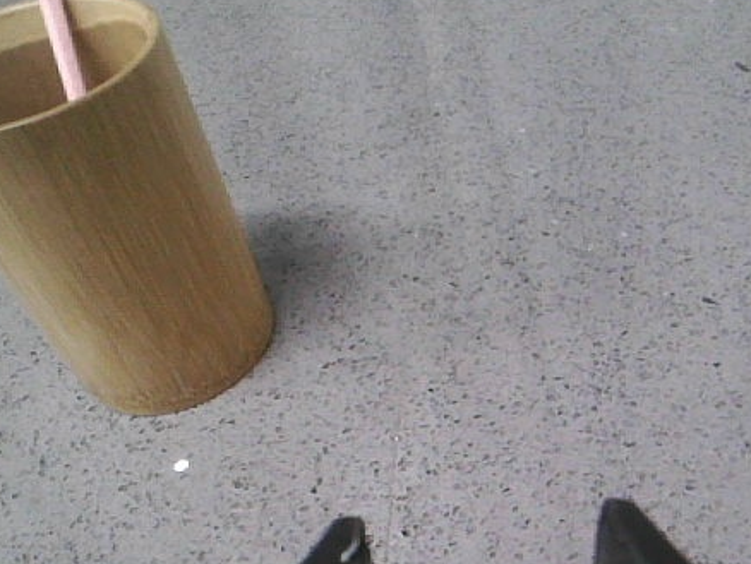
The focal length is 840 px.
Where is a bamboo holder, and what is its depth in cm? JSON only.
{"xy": [95, 199], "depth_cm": 24.9}
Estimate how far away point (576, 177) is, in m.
0.397
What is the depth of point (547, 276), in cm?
35.4
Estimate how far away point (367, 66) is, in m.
0.483
